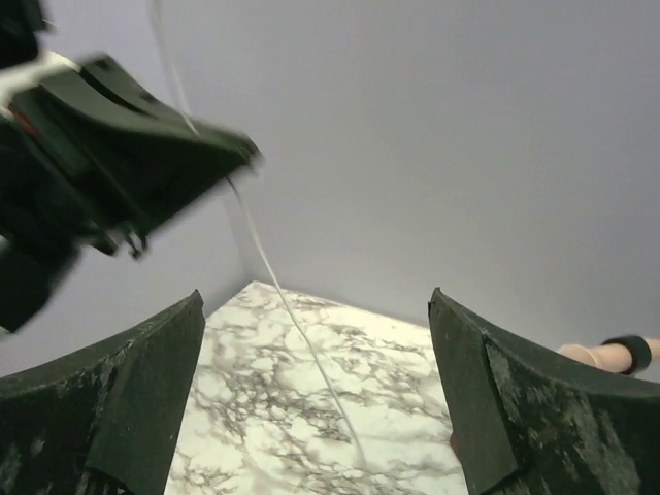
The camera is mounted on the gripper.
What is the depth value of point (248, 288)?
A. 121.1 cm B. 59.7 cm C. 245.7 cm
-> A. 121.1 cm
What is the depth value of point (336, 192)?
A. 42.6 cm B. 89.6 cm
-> B. 89.6 cm
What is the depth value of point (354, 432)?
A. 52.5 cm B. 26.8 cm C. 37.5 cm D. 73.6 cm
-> D. 73.6 cm
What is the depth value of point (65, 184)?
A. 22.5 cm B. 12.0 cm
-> A. 22.5 cm
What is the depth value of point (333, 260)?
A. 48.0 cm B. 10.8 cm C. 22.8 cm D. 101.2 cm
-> D. 101.2 cm
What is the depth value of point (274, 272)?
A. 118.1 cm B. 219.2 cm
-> A. 118.1 cm
